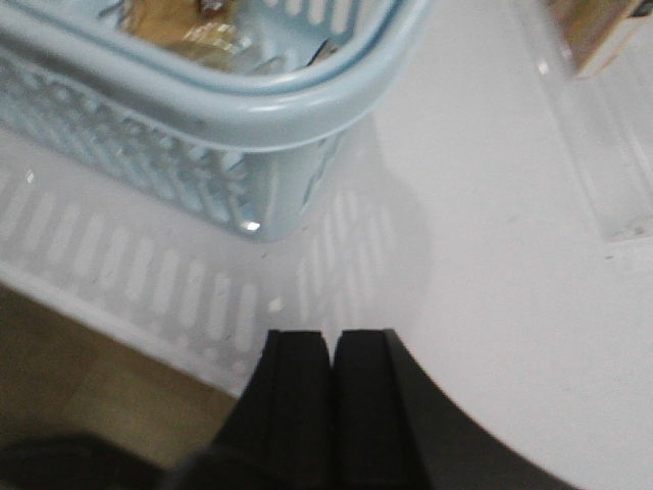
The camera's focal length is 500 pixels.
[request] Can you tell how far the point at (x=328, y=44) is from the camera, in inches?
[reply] 13.2 in
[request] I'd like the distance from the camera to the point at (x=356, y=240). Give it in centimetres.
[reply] 35.0 cm
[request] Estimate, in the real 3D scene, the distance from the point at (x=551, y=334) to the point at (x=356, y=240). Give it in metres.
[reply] 0.142 m
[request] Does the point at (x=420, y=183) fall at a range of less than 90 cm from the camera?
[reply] Yes
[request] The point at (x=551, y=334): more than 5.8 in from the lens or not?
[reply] Yes
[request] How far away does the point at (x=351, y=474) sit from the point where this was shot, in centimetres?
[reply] 7.2 cm
